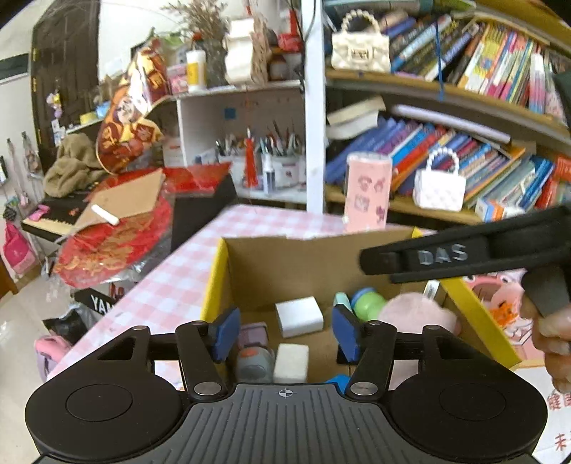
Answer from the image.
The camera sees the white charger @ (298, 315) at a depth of 305 millimetres.
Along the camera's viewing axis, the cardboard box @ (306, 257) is 307 millimetres out.
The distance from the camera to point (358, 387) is 60 millimetres.
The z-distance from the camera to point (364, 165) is 422 millimetres.
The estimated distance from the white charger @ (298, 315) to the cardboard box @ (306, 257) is 69 millimetres.
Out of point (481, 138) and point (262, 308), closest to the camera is point (262, 308).
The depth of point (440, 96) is 393 millimetres.
